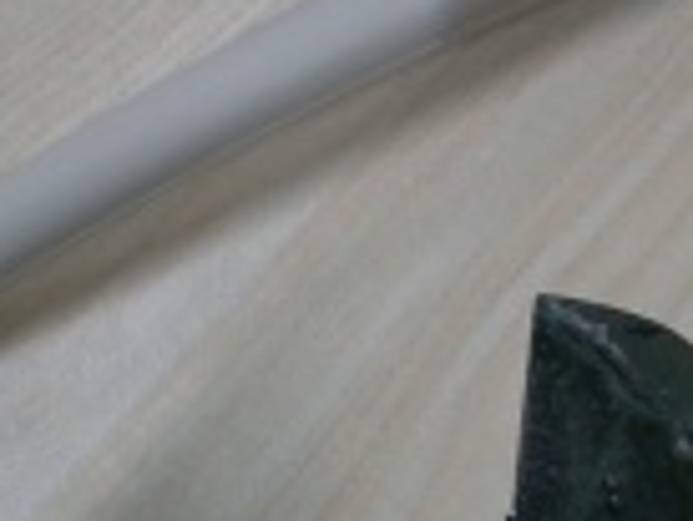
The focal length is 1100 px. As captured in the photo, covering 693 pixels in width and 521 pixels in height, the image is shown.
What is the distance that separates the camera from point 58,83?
0.168 m

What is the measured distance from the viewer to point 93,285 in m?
0.153

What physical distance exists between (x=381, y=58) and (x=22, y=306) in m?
0.066

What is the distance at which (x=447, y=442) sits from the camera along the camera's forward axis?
0.153m

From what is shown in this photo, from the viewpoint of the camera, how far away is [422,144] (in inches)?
6.92

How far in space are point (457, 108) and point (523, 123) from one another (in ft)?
0.035

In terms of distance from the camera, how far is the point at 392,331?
15.9cm

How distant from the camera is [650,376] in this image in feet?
0.281

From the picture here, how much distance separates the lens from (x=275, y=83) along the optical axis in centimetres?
16.3

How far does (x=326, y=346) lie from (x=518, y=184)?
0.042m

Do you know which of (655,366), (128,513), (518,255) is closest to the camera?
(655,366)

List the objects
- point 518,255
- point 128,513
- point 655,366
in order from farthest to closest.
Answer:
point 518,255, point 128,513, point 655,366

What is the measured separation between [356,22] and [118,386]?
6.6 centimetres

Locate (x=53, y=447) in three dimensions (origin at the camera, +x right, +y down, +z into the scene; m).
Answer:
(-0.039, 0.025, 0.141)

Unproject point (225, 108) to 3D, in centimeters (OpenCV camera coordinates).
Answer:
(-1.8, -2.2, 16.0)

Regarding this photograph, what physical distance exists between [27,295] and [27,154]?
2.4 centimetres

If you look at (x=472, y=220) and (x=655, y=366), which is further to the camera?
(x=472, y=220)

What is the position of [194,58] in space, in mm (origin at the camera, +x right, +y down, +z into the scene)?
(-25, -32, 175)

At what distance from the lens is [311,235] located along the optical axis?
16.4 centimetres

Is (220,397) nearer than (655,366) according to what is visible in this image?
No

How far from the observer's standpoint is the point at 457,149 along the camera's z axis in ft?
0.580

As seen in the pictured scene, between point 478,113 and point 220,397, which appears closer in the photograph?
point 220,397

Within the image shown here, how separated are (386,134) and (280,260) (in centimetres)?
2.9
